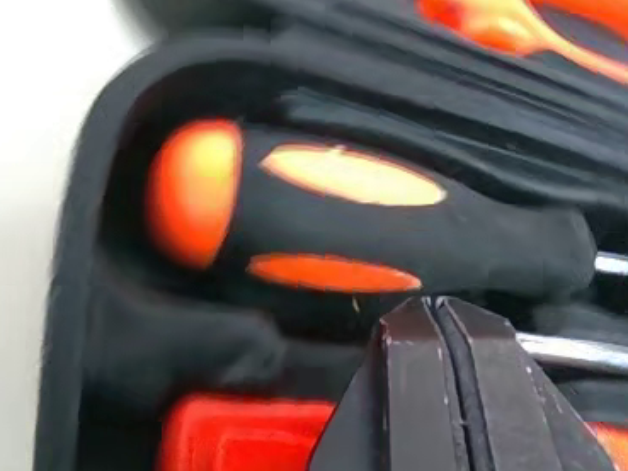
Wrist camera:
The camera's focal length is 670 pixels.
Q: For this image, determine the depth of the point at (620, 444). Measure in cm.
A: approx. 11.2 cm
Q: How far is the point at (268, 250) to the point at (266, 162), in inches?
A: approx. 0.5 in
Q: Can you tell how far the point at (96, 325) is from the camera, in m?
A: approx. 0.093 m
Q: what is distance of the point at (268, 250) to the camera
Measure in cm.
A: approx. 10.3 cm
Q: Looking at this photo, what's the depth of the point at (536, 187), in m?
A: approx. 0.130 m
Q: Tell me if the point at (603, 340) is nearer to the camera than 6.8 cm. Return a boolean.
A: false
